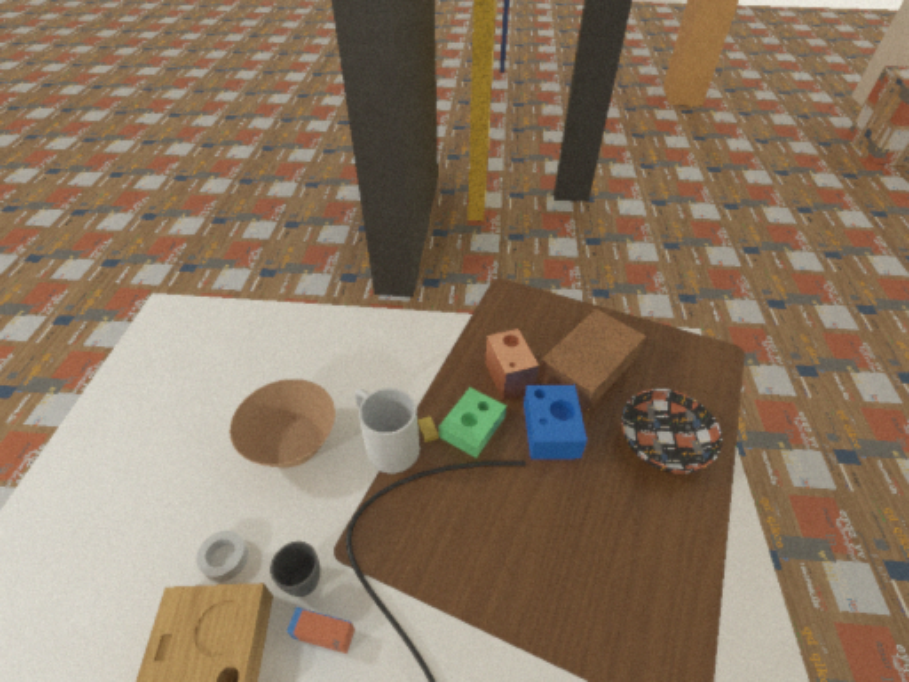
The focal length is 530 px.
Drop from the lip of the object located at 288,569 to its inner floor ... 2 inches
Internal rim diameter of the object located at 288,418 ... 5 inches
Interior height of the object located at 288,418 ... 2 inches
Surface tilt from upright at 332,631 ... 89°
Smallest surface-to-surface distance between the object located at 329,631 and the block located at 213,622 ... 1 inch
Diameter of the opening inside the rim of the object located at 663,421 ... 5 inches
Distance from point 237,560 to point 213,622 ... 3 inches
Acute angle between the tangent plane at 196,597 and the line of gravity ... 90°
